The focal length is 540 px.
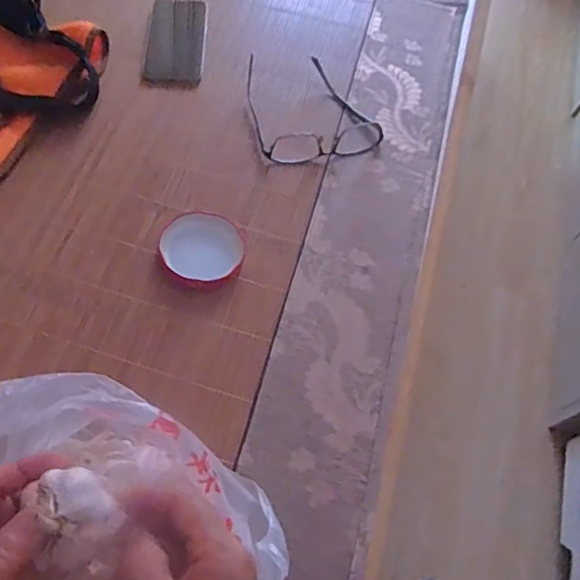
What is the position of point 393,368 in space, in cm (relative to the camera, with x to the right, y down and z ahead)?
(8.7, 7.4, 50.6)

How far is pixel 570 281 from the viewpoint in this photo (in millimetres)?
1241

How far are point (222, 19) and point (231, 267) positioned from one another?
1.348 ft

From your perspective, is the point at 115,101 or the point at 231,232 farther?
the point at 115,101

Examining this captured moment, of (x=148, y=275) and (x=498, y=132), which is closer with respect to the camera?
(x=148, y=275)

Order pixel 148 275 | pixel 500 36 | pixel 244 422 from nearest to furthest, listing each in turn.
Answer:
pixel 244 422 < pixel 148 275 < pixel 500 36

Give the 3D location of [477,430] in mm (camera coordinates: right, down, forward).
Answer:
(314, 252, 1003)

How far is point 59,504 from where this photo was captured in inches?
10.23

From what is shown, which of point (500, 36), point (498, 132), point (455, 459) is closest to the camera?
point (455, 459)

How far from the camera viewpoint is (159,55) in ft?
2.19

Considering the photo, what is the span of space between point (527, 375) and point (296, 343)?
2.457ft

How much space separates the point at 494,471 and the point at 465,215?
25.68 inches

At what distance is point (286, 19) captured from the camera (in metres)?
0.79

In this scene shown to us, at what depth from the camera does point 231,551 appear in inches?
10.43

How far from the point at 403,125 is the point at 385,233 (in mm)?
165

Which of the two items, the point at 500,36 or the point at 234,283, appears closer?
the point at 234,283

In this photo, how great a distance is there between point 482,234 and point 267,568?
1.17 meters

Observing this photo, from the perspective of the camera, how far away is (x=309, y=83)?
2.340 ft

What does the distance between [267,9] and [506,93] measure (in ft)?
3.50

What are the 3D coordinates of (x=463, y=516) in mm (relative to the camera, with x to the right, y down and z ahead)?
(281, 384, 939)

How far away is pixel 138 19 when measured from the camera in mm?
745

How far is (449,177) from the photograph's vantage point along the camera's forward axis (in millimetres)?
1492

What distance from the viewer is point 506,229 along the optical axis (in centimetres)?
137.7
